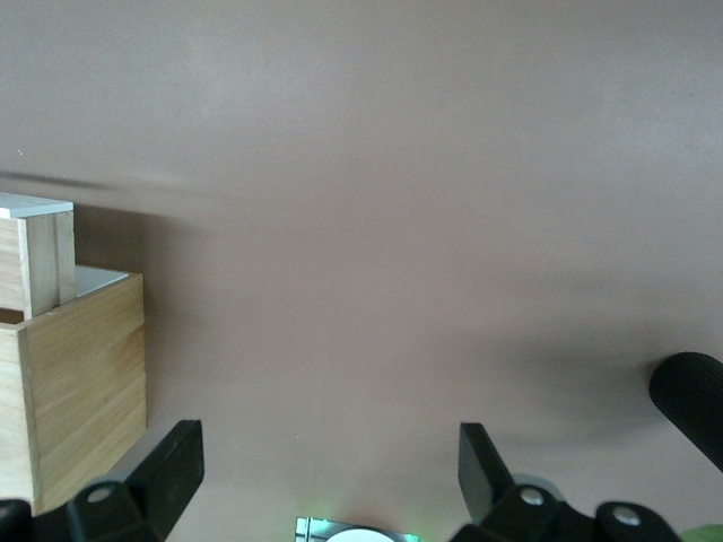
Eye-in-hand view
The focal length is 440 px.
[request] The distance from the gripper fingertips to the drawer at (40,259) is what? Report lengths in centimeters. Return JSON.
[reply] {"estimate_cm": 41.0}
